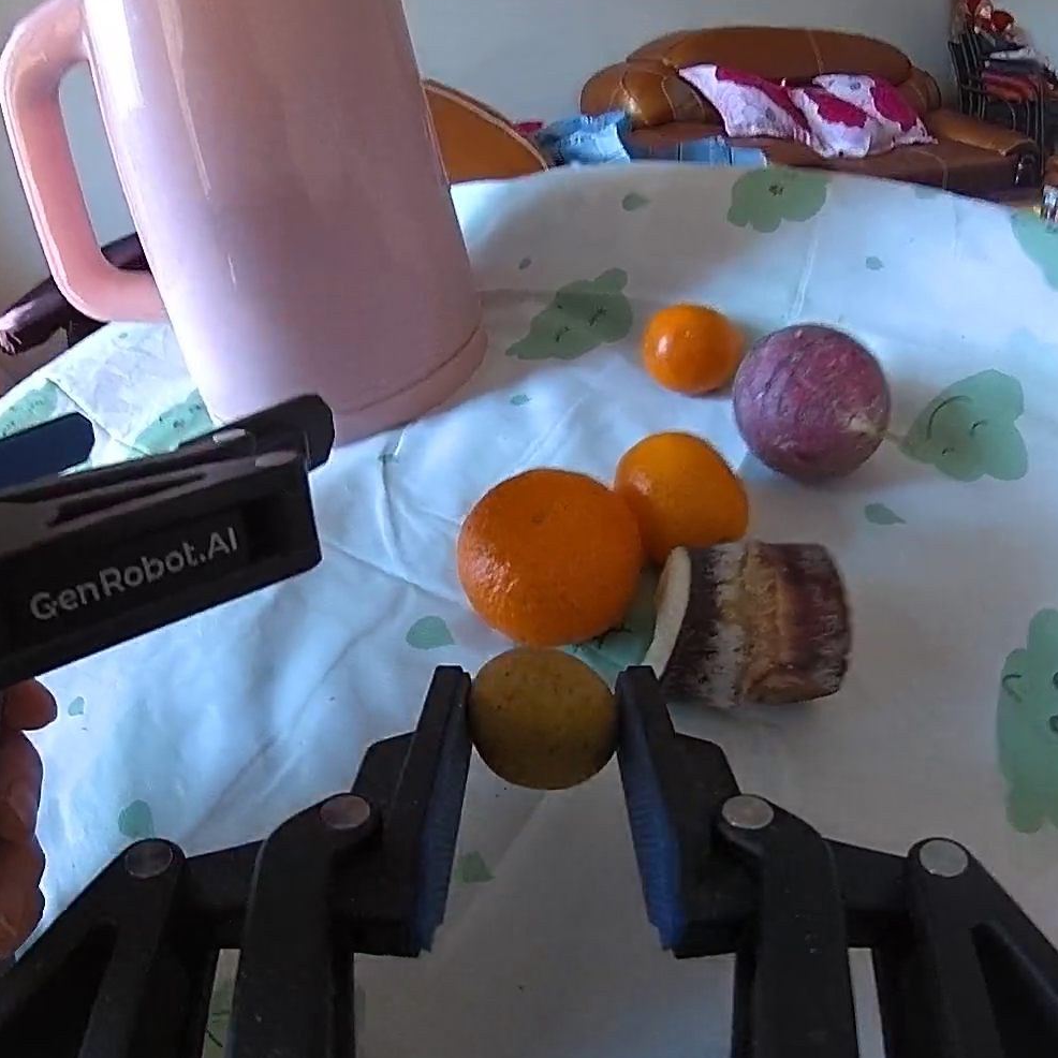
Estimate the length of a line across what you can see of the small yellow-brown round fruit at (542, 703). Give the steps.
Physical size: about 2.5 cm
Endpoints: (542, 647), (542, 790)
Size in pixels = 790 - 647 = 143 px
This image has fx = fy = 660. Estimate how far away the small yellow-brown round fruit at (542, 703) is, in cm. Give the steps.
Depth = focal length * physical size / size in pixels = 660 * 2.5 / 143 = 11.5 cm
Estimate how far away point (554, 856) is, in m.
0.13
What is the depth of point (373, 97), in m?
0.20
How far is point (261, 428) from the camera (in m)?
0.14
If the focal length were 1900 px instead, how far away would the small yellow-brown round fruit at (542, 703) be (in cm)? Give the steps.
Depth = focal length * physical size / size in pixels = 1900 * 2.5 / 143 = 33.2 cm
